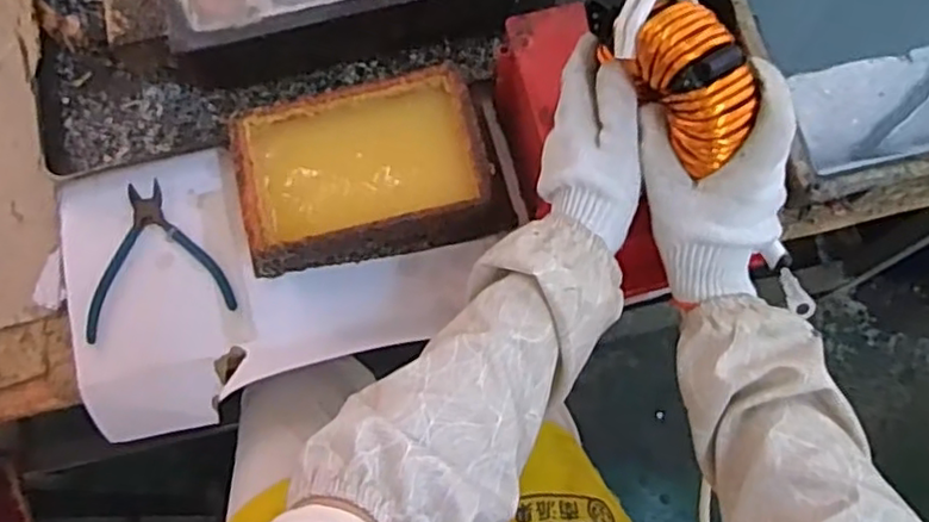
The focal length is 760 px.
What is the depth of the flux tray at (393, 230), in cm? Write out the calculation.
Edge pixels: (242, 215), (494, 153)
Physical span across the view ≈ 22.3 cm
Apparent span = √((494 - 242)² + (215 - 153)²) = 260 px
Depth = focal length × physical span / apparent span = 760 × 22.3 / 260 = 65.2 cm
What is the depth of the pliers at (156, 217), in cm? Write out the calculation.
Edge pixels: (157, 180), (89, 343)
Physical span across the view ≈ 15.6 cm
Apparent span = √((157 - 89)² + (343 - 180)²) = 177 px
Depth = focal length × physical span / apparent span = 760 × 15.6 / 177 = 67.0 cm
